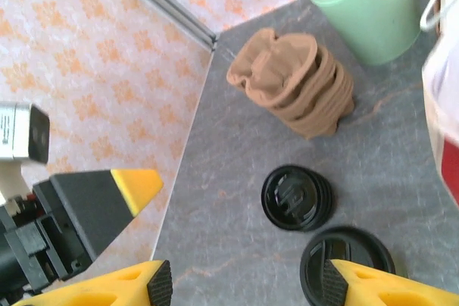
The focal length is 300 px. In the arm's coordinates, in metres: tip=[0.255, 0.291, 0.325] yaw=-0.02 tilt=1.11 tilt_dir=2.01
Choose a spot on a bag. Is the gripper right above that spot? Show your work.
Bag: at (453, 70)
Going straight down, the gripper lands at: (451, 301)
Error right in the picture ~ 0.069 m
Error up in the picture ~ 0.084 m
Picture right, in the arm's axes = (cos(yaw), sin(yaw)) = (cos(-0.02), sin(-0.02)) = (1.000, -0.020)
Picture up, in the arm's axes = (-sin(yaw), cos(yaw)) = (0.020, 1.000)
Move = error right * picture right + error up * picture up = 0.069 * (1.000, -0.020) + 0.084 * (0.020, 1.000) = (0.071, 0.083) m
Goal = tip + move = (0.255, 0.291) + (0.071, 0.083) = (0.326, 0.374) m
Length of the move = sqrt(0.071**2 + 0.083**2) = 0.109 m
Lined up (within 0.02 m)? 0.109 >= 0.02, so no
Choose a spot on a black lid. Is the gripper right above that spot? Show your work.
Black lid: at (297, 196)
Going straight down, the gripper lands at: (451, 301)
Error right in the picture ~ -0.139 m
Error up in the picture ~ 0.134 m
Picture right, in the arm's axes = (cos(yaw), sin(yaw)) = (cos(-0.02), sin(-0.02)) = (1.000, -0.020)
Picture up, in the arm's axes = (-sin(yaw), cos(yaw)) = (0.020, 1.000)
Move = error right * picture right + error up * picture up = -0.139 * (1.000, -0.020) + 0.134 * (0.020, 1.000) = (-0.136, 0.137) m
Goal = tip + move = (0.255, 0.291) + (-0.136, 0.137) = (0.119, 0.428) m
Length of the move = sqrt((-0.136)**2 + 0.137**2) = 0.193 m
Lined up (within 0.02 m)? 0.193 >= 0.02, so no
